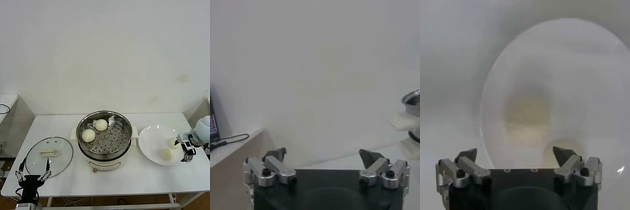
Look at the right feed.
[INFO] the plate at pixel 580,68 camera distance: 13.8 inches.
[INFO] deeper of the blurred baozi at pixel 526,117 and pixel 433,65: The blurred baozi at pixel 526,117.
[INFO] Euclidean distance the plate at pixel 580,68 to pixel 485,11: 7.4 inches.
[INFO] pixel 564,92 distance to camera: 13.6 inches.
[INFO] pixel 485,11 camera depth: 11.6 inches.
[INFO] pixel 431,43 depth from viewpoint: 10.8 inches.
